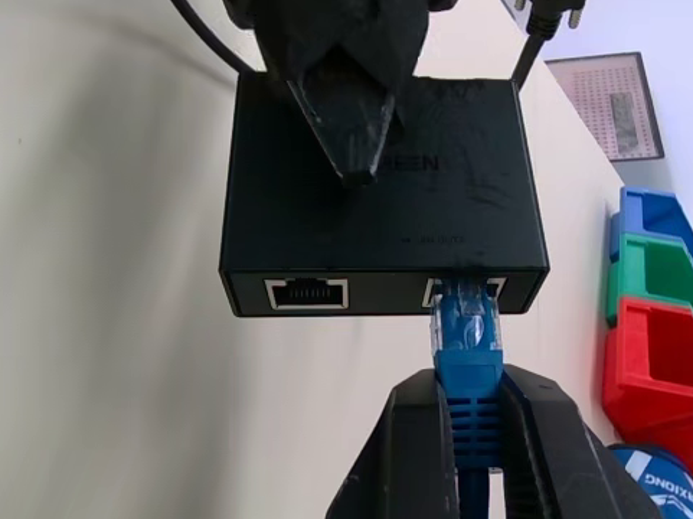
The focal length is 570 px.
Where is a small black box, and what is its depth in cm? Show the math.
Position in the image: (313, 247)
Edges: (228, 195), (535, 195)
Apparent size = 535 - 228 = 307 px
Actual size ≈ 6.0 cm
Distance from the camera = focal length × actual size / apparent size = 570 × 6.0 / 307 = 11.1 cm
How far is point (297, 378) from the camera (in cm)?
23.4
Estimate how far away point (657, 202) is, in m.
0.725
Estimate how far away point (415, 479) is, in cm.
6.6
